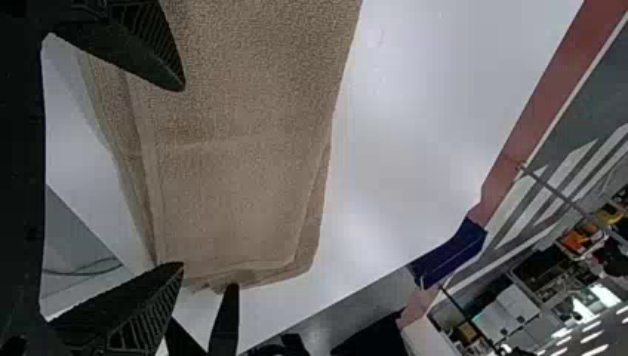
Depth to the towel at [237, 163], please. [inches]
11.1 inches

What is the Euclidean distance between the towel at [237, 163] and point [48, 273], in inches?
58.1 inches

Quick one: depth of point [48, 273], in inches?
50.5 inches

